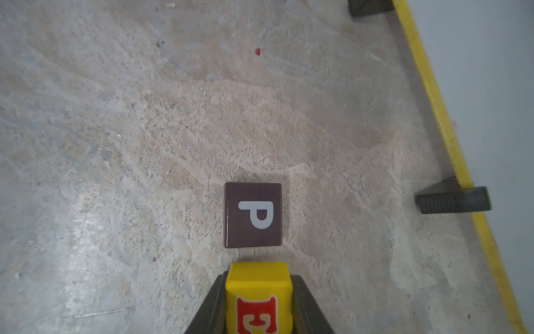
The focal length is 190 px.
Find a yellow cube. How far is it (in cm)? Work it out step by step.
Position in the image: (258, 282)
Endpoints: (226, 298), (292, 298)
Size in the image = 292 - 226 = 66 px
Physical size ≈ 2.7 cm
Depth = focal length * physical size / size in the image = 190 * 2.7 / 66 = 7.8 cm
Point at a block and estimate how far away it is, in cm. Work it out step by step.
Position in the image: (253, 201)
Endpoints: (224, 215), (281, 215)
Size in the image = 281 - 224 = 57 px
Physical size ≈ 3.0 cm
Depth = focal length * physical size / size in the image = 190 * 3.0 / 57 = 10.0 cm
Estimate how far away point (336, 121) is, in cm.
13.6
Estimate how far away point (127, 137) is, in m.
0.105
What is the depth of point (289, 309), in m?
0.077
